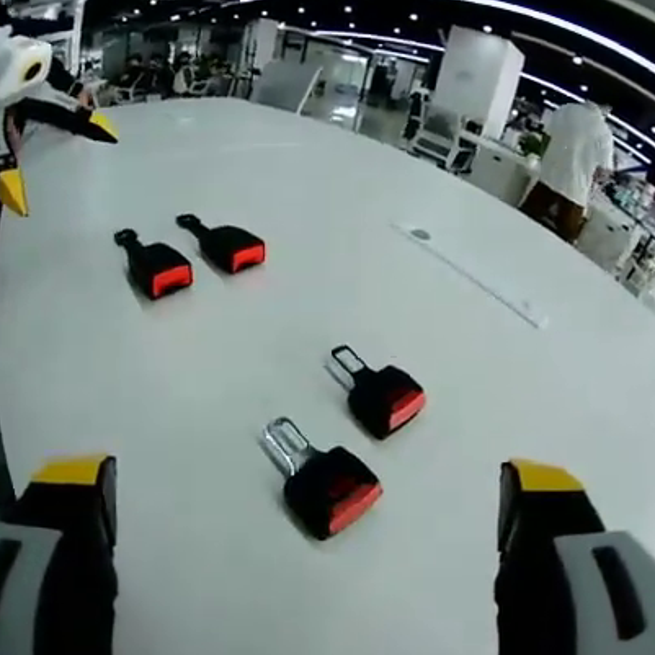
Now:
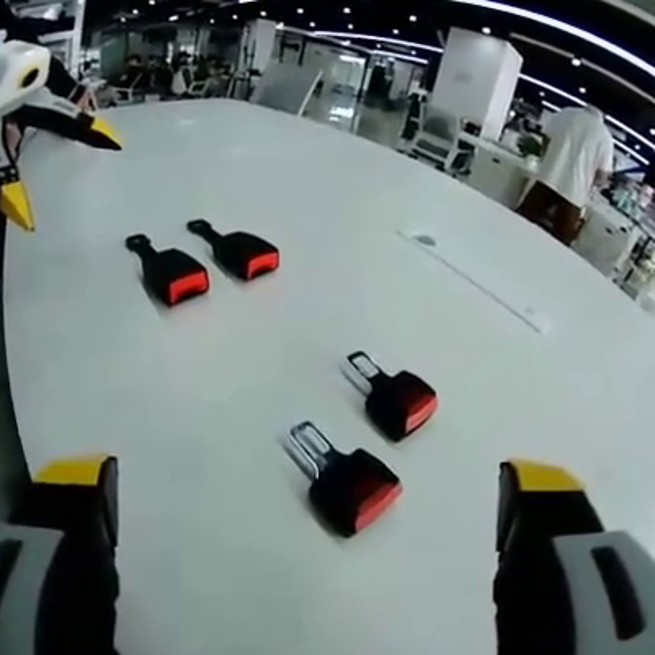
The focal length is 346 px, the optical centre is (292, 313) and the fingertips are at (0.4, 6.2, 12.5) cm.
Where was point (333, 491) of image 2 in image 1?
[308, 491]
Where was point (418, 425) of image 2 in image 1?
[404, 422]
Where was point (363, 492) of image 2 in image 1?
[339, 492]
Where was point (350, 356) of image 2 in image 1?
[334, 351]
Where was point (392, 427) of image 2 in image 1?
[375, 424]
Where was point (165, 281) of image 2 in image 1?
[150, 275]
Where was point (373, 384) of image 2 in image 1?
[356, 379]
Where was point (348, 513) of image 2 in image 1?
[323, 515]
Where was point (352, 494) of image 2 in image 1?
[327, 494]
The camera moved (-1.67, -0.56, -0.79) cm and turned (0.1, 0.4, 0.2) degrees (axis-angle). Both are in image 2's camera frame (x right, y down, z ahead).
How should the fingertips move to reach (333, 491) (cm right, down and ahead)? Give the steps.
Same point in image 1: (308, 491)
Lens distortion: too large to triangulate
Estimated depth: about 19.4 cm
Right of the camera: about 2.6 cm
Down from the camera: about 11.1 cm
From the fingertips = (right, down, depth) - fingertips = (2.6, 11.1, 19.4) - (0.4, 6.2, 12.5) = (2.2, 4.9, 6.9) cm
Between the fingers? no
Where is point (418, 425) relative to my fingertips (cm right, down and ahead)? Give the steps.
Same point in image 1: (404, 422)
Lens distortion: too large to triangulate
Estimated depth: about 25.2 cm
Right of the camera: about 10.1 cm
Down from the camera: about 8.9 cm
From the fingertips = (right, down, depth) - fingertips = (10.1, 8.9, 25.2) - (0.4, 6.2, 12.5) = (9.7, 2.7, 12.7) cm
Between the fingers? no
